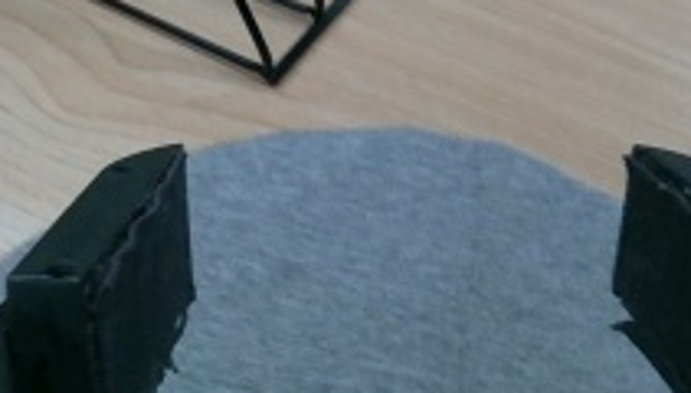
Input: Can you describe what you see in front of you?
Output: A piece of grey fabric with a rounded far edge lies on a light wood-grain surface, between my two dark gripper fingers. Beyond it, part of a thin black frame shows at the top of the view.
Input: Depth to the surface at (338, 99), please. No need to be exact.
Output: 23cm
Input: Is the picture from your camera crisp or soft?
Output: It is rather soft and low in detail, though the main shapes are still easy to make out.
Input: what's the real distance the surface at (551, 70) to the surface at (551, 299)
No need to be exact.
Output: 9cm
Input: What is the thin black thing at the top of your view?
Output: It is part of a black frame made of thin straight bars that meet at a pointed corner.
